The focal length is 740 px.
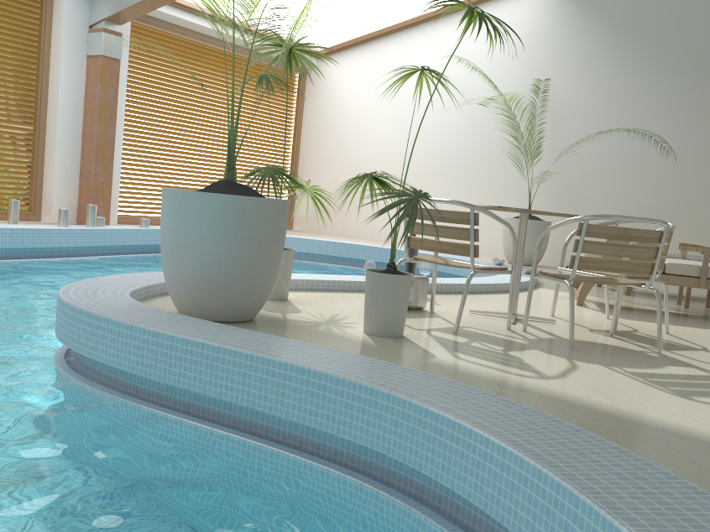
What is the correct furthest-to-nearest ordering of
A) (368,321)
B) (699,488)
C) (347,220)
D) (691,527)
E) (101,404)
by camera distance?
1. (347,220)
2. (368,321)
3. (101,404)
4. (699,488)
5. (691,527)

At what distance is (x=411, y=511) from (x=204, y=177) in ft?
34.6

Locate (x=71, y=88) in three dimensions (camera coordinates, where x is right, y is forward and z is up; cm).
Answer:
(-361, 941, 226)

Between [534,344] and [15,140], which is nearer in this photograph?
[534,344]

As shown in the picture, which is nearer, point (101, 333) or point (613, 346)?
point (101, 333)

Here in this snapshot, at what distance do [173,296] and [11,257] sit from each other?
454 centimetres

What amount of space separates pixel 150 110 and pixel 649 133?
7.24 metres

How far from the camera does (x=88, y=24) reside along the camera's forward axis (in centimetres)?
950

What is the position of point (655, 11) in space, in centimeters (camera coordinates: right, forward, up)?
(417, 1052, 354)

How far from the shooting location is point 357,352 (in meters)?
3.33

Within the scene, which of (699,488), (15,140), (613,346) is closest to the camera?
(699,488)

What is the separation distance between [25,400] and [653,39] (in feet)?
33.0

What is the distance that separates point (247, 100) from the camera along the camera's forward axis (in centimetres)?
1287

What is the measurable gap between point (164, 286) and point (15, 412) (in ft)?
5.55

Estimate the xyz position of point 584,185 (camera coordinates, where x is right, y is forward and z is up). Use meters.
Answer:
(3.38, 11.08, 1.18)

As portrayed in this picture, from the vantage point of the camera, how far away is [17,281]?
6075 millimetres

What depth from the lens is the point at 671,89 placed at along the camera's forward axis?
10425 millimetres

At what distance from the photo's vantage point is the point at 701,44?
33.5 ft

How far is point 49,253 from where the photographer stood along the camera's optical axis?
25.9ft

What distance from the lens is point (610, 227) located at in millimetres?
4061

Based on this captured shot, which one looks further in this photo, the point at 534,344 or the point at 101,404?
the point at 534,344

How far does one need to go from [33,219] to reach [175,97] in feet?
10.5

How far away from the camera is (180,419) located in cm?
294
